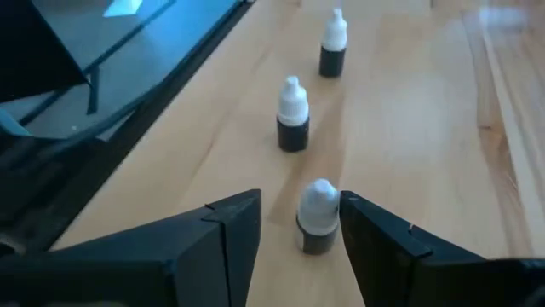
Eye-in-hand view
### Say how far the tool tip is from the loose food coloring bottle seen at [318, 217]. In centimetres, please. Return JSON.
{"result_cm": 0.8}

